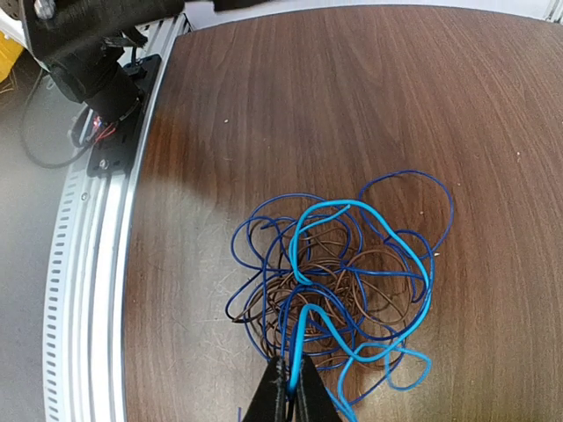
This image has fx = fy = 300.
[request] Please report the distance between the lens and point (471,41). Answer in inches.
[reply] The camera is 12.1 in from point (471,41).
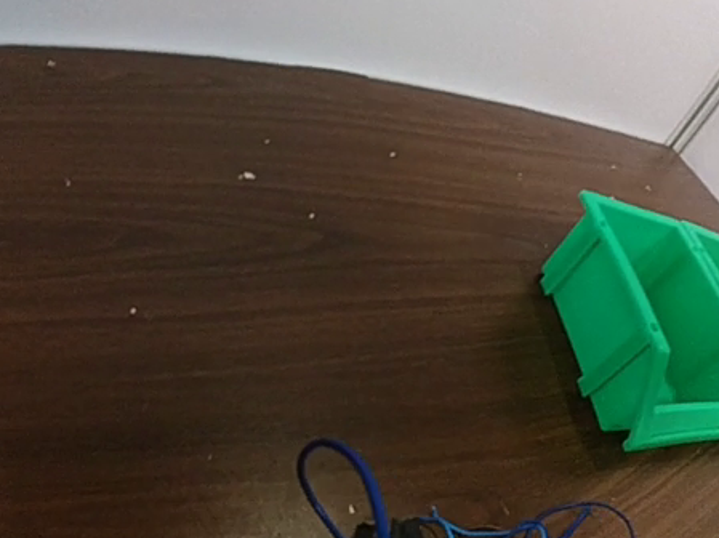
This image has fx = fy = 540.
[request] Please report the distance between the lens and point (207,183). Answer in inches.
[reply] The camera is 14.1 in from point (207,183).
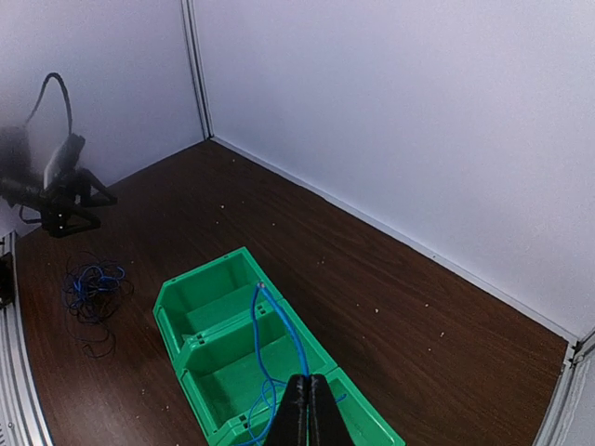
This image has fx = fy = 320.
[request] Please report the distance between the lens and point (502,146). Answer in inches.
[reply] The camera is 15.4 in from point (502,146).
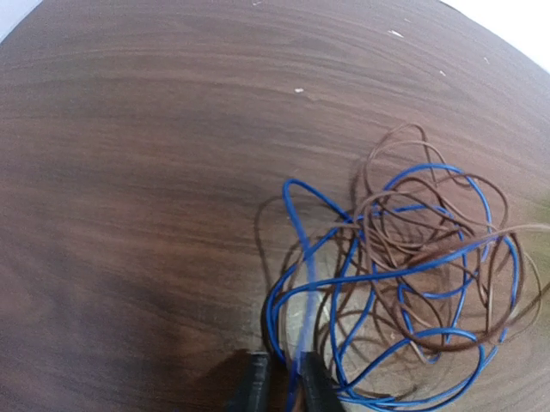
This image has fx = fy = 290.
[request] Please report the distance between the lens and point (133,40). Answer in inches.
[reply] The camera is 6.1 in from point (133,40).
